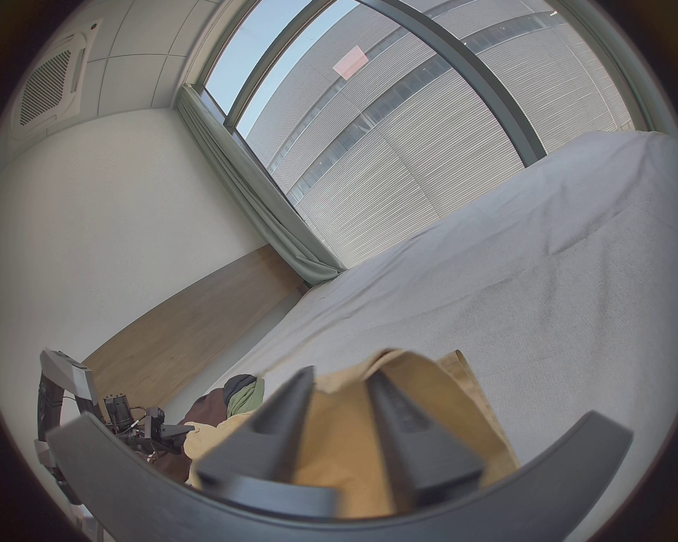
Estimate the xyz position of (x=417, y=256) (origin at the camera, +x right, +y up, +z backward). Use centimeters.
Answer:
(25.9, 5.1, -56.4)

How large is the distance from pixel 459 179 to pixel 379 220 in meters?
0.492

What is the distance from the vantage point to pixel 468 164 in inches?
26.24

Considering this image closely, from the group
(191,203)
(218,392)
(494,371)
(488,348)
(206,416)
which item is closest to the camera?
(494,371)

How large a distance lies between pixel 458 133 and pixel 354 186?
0.625 m

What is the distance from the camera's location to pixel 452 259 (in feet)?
1.262

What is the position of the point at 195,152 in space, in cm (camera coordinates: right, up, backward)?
(-118.5, 99.5, -110.8)

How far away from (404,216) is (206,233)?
1236 millimetres

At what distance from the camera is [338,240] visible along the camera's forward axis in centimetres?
124.1

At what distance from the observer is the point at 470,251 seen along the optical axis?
1.176 ft

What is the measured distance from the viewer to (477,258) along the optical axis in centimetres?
31.8

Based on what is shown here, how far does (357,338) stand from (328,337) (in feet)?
0.382

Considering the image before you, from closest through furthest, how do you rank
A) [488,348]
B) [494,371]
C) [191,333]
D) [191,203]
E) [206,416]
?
[494,371] → [488,348] → [206,416] → [191,333] → [191,203]

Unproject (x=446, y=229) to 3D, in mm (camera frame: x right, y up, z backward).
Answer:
(392, 151, -586)

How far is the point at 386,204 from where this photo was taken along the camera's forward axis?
983mm

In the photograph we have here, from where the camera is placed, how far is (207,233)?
1.029 metres

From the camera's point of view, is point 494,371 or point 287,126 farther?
point 287,126

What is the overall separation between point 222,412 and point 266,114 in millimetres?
1717

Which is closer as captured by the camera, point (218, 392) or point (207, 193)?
point (218, 392)

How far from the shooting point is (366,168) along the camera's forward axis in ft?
3.078

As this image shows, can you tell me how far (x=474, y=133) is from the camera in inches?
22.79

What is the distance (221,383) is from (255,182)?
1.150 meters
